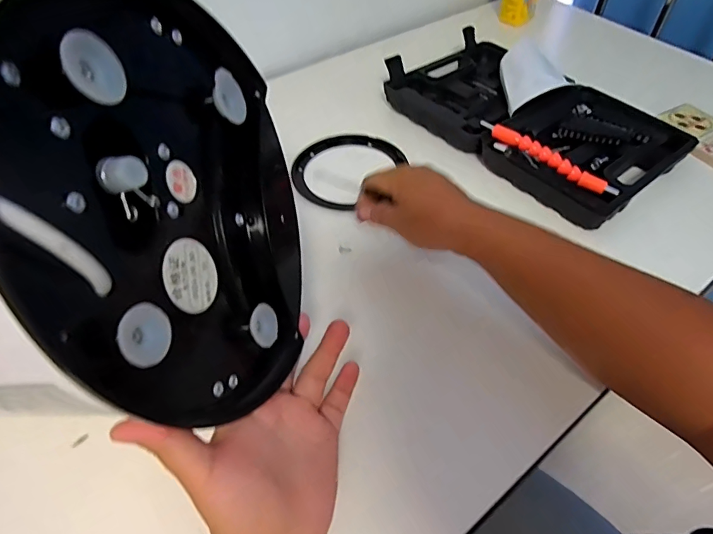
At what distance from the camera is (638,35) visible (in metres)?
0.814

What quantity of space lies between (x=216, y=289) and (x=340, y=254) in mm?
203

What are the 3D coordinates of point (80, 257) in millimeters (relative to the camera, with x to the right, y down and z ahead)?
(-99, -2, 171)

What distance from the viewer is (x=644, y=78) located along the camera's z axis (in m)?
0.873

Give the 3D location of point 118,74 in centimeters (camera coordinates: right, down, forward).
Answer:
(-9.4, -7.5, 19.6)

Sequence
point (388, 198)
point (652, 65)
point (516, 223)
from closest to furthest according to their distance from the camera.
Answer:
point (516, 223), point (388, 198), point (652, 65)

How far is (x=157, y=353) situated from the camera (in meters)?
0.193

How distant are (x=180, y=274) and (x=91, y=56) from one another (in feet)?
0.316

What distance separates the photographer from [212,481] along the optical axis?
21.7cm

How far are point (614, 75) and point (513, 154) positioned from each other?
0.622 m

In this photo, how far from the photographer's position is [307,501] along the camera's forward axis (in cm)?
23.6

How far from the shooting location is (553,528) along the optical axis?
0.426 metres

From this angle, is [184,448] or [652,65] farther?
[652,65]

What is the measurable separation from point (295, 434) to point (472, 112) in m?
0.487

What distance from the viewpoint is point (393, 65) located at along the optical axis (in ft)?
2.035

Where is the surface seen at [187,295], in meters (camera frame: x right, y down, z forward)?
(-0.085, 0.016, 0.235)

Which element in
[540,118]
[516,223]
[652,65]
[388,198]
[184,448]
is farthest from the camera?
[652,65]

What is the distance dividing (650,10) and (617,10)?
0.219ft

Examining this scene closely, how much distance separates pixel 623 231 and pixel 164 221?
64.5cm

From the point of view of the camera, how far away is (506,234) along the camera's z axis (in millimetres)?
318

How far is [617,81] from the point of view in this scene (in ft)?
3.058

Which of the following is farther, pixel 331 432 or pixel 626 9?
pixel 626 9

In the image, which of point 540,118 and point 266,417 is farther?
point 540,118
